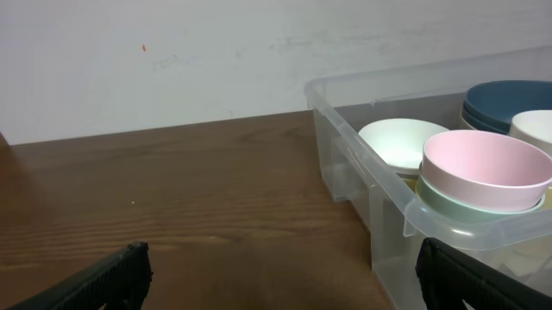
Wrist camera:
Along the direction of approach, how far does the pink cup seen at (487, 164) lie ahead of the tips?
~4.4 inches
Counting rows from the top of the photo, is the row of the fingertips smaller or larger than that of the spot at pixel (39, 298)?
smaller
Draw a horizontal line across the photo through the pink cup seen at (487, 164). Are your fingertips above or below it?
below
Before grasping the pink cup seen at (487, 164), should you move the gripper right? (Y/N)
Y
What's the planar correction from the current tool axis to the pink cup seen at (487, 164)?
6.2 inches to the right; 1.0 inches down
